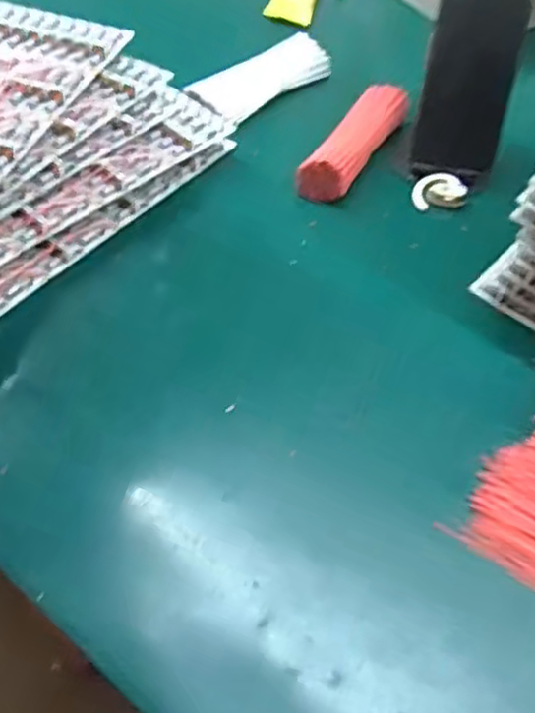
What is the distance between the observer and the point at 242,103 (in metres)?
0.66

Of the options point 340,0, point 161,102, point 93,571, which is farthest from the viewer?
point 340,0

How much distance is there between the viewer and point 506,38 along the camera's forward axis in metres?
0.58

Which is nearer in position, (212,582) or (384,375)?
(212,582)

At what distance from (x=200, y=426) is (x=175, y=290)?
12.1 cm

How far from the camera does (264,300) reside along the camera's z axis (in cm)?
53.4

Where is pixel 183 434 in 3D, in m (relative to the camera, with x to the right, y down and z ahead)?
(-0.056, 0.052, 0.463)

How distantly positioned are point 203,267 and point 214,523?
0.21 meters

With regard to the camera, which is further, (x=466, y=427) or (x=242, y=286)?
(x=242, y=286)

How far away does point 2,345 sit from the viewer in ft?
1.63

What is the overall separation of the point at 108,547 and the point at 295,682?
133 mm

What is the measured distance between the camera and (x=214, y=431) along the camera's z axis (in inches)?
18.33

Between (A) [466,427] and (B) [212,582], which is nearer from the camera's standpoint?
(B) [212,582]

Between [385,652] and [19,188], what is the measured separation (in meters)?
0.40

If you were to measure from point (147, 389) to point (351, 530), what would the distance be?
17.1 cm

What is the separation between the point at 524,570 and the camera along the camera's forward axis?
1.347 ft

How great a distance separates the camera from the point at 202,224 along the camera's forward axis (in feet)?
1.89

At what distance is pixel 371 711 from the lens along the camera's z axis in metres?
0.36

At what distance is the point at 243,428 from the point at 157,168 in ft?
0.80

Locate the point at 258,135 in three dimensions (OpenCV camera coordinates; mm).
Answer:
(-9, -205, 653)

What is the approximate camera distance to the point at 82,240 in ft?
1.83

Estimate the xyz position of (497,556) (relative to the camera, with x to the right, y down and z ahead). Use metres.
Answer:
(0.138, 0.120, 0.417)

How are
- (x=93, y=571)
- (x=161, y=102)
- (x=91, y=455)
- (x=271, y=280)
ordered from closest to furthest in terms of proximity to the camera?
(x=93, y=571) < (x=91, y=455) < (x=271, y=280) < (x=161, y=102)
